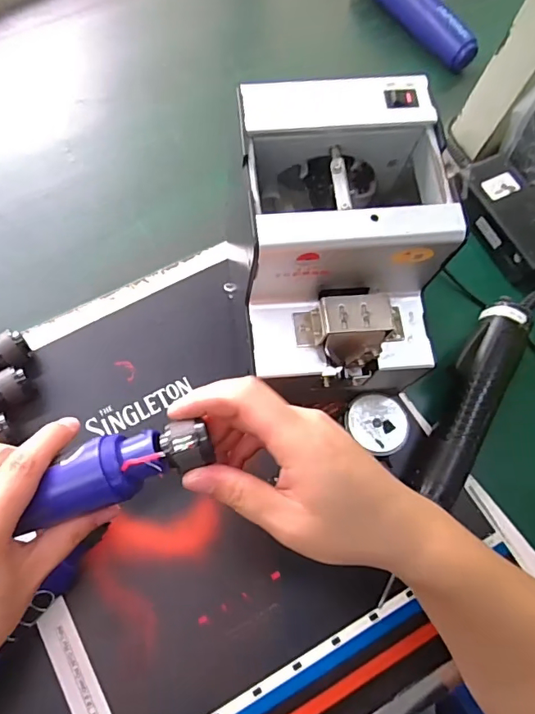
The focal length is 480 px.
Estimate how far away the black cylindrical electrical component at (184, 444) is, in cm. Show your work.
Opposite edges: (176, 421), (194, 470)
True span ≈ 2.8 cm
Apparent span = √((194 − 176)² + (470 − 421)²) = 52 px
Distance = focal length × true span ÷ apparent span = 480 × 2.8 ÷ 52 = 25.8 cm
